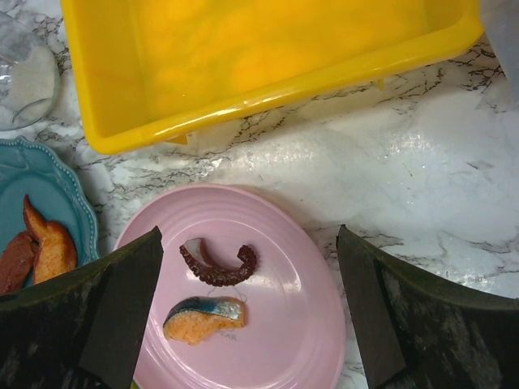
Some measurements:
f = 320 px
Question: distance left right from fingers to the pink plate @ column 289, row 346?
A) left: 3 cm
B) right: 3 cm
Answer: B

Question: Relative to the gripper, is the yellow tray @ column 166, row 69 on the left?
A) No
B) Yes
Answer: B

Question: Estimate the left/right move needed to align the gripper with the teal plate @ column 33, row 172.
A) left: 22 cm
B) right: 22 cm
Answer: A

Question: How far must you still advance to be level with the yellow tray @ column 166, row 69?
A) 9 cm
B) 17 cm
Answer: B

